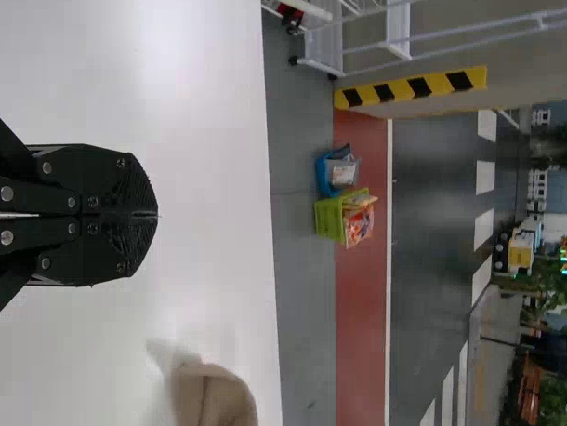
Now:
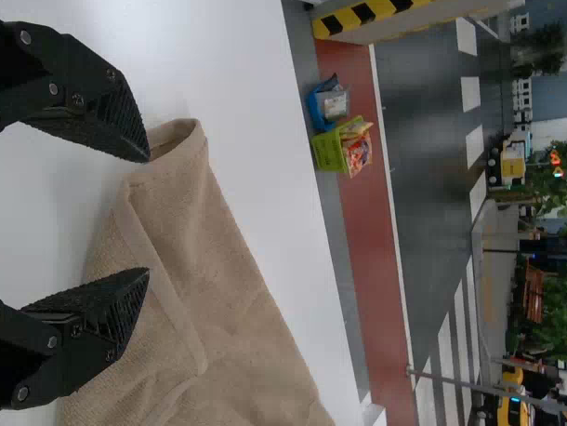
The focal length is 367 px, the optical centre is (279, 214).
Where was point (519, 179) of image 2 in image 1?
[525, 269]
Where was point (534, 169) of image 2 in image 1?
[543, 261]
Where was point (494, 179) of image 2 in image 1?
[500, 264]
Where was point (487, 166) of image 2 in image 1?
[494, 250]
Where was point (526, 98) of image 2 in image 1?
[541, 189]
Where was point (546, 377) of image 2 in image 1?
out of view
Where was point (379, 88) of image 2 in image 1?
[392, 162]
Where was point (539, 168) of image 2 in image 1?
[548, 261]
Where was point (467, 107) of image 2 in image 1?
[480, 190]
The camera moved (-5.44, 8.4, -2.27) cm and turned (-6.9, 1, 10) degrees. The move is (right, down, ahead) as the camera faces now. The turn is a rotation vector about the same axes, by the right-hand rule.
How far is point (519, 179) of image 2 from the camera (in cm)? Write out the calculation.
Match in image 1: (525, 269)
Lens distortion: small
Corrected for the turn = (525, 269) rotated by (6.9, -1, -10) degrees = (517, 182)
Parallax in y = 182 − 179 = 3 px, too small to triangulate
Depth ≈ 758.5 cm
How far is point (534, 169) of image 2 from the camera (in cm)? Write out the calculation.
Match in image 1: (543, 261)
Lens distortion: small
Corrected for the turn = (543, 261) rotated by (6.9, -1, -10) degrees = (534, 171)
Parallax in y = 171 − 169 = 2 px, too small to triangulate
Depth ≈ 789.8 cm
